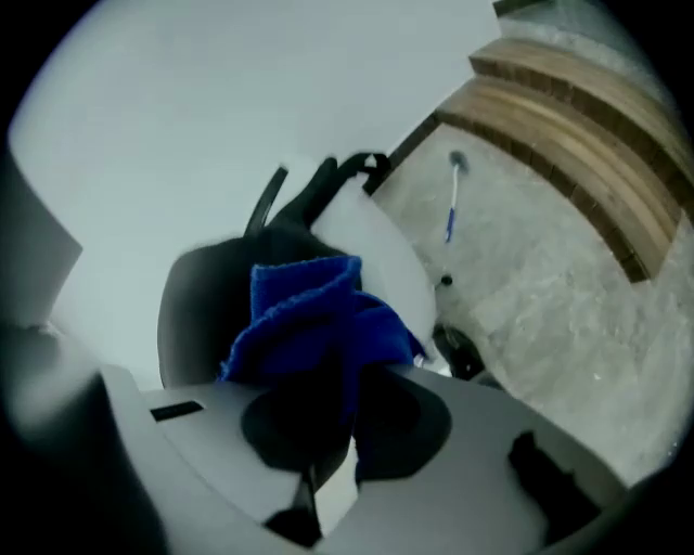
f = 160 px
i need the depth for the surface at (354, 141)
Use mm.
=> 565 millimetres, roughly.
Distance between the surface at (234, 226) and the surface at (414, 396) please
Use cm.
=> Estimated: 91.9 centimetres.
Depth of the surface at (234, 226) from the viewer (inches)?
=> Estimated at 27.0 inches.
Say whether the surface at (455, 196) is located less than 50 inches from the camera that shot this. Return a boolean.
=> true
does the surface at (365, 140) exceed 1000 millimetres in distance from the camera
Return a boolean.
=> false
